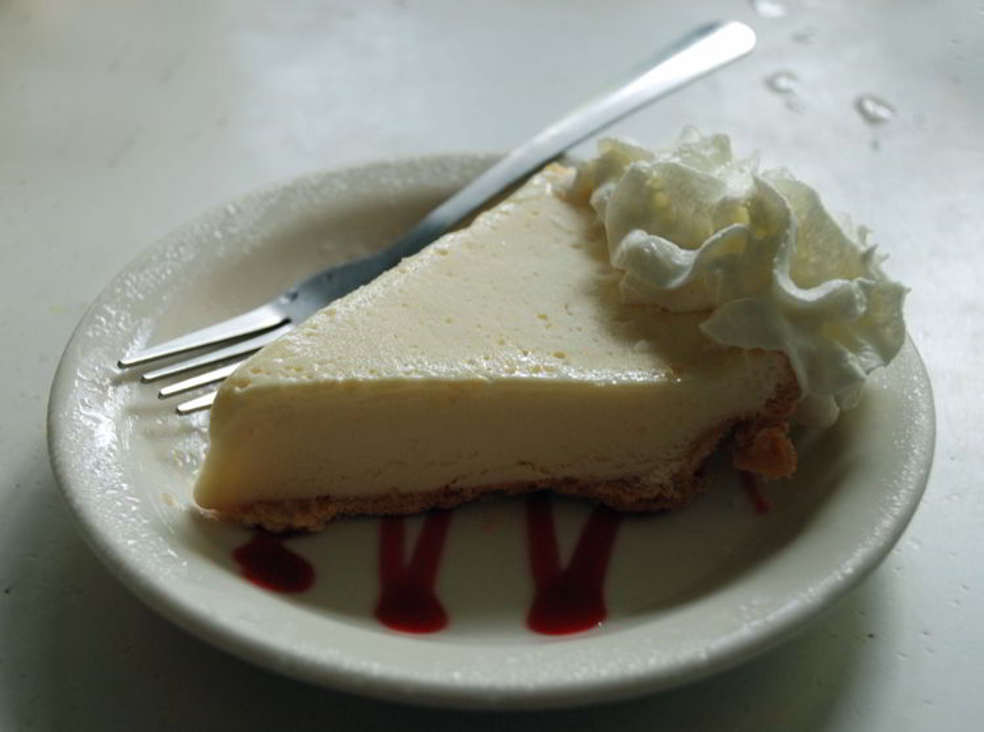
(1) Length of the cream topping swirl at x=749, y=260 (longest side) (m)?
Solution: 0.070 meters
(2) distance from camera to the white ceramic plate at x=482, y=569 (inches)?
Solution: 13.3 inches
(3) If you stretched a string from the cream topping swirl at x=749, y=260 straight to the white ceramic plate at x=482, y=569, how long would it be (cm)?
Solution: 7.9 centimeters
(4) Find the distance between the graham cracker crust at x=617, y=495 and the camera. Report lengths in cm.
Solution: 35.2 centimeters
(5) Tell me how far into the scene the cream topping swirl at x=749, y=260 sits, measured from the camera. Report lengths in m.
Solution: 0.345 meters
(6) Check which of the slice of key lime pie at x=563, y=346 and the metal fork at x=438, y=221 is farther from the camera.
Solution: the metal fork
